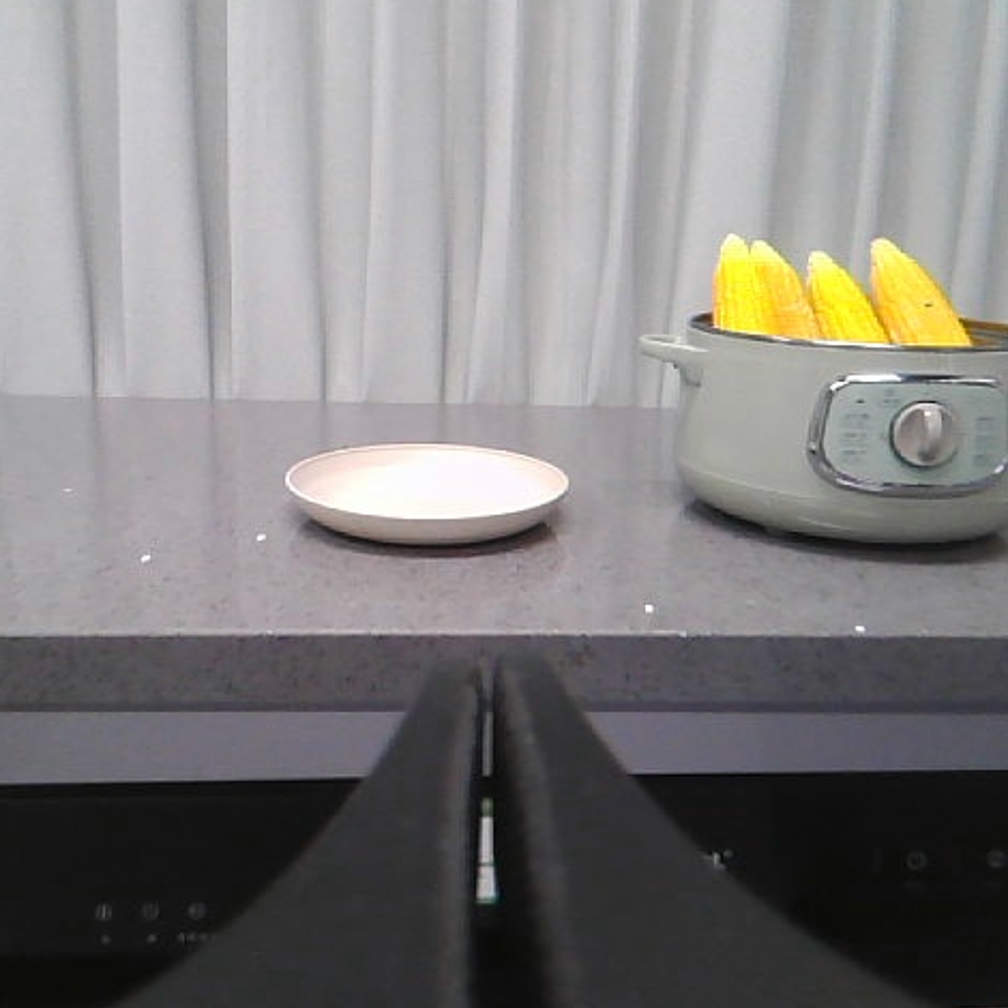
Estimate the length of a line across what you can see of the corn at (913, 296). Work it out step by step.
Real size: about 4.6 cm
Endpoints: (880, 315), (936, 284)
Size in pixels = sqrt((936 - 880)^2 + (315 - 284)^2) = 64 px
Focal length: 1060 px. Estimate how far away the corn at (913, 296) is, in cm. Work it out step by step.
Distance = focal length * real size / size in pixels = 1060 * 4.6 / 64 = 76.2 cm
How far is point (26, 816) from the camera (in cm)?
55.6
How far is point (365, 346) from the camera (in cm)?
113.9
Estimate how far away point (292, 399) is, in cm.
114.0
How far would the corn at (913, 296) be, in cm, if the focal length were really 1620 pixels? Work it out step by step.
Distance = focal length * real size / size in pixels = 1620 * 4.6 / 64 = 116.4 cm
